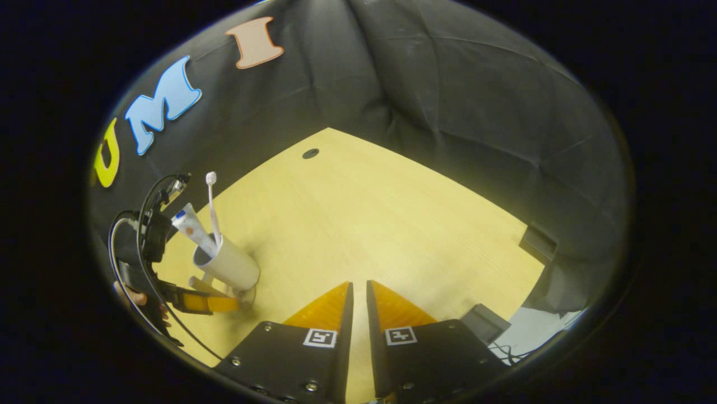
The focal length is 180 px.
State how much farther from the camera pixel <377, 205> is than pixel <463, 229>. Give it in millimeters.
74 millimetres.

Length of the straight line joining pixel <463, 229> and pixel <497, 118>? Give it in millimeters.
306 millimetres.

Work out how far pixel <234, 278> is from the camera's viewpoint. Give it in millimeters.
206 millimetres.

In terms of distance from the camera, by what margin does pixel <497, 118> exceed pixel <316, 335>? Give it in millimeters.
203 millimetres.

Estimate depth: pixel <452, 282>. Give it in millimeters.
188 millimetres.

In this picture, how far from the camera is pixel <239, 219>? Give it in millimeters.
380 millimetres.

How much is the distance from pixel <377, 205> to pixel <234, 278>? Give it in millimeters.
274 millimetres.

